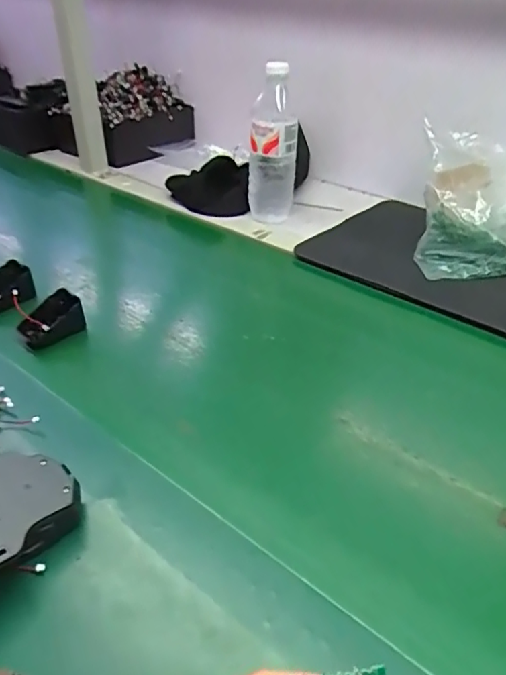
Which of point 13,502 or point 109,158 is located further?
point 109,158

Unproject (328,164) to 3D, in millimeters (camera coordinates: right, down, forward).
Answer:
(142, -327, 1019)

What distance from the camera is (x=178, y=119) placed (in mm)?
1230

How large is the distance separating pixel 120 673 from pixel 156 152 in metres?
1.00

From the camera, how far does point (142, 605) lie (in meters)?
0.36

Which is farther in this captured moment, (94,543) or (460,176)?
(460,176)

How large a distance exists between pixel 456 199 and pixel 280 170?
10.24 inches

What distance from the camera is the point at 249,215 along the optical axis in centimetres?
90.4

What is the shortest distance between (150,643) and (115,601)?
3.9 cm

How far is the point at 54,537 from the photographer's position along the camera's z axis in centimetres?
37.7

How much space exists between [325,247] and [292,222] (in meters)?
0.12

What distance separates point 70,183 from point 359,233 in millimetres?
570

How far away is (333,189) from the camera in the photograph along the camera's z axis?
105.3 centimetres

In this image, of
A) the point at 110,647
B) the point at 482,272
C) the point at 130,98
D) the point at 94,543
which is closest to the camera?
the point at 110,647

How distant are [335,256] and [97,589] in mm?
546

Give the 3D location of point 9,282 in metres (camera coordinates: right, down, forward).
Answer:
(-0.290, -0.066, 0.644)

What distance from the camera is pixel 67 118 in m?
1.10

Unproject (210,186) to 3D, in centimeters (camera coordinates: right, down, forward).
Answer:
(-7.1, -25.2, 90.4)

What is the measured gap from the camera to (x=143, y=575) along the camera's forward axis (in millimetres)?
374

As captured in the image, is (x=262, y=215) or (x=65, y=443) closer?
(x=65, y=443)

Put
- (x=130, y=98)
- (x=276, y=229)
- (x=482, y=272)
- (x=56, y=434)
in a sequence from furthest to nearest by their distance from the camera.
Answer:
(x=130, y=98) > (x=276, y=229) > (x=482, y=272) > (x=56, y=434)

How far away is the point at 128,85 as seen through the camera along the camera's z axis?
1.16 metres

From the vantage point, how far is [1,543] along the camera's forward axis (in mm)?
342
